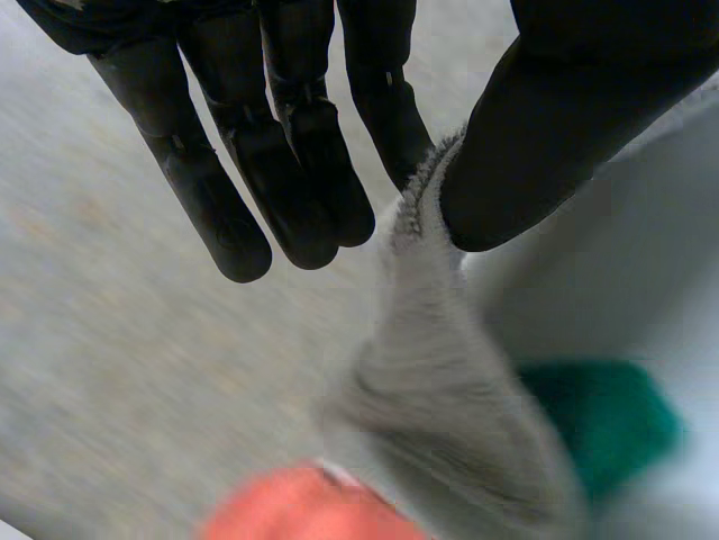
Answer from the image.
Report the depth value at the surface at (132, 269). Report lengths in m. Close to 0.54 m.
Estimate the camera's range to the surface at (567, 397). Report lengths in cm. The surface at (567, 397) sits about 23 cm away.
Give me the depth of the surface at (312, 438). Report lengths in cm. Maybe 59 cm.
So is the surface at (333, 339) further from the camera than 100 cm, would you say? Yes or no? no
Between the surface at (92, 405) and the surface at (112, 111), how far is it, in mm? My estimate is 356 mm.
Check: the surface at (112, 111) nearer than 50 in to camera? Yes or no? yes
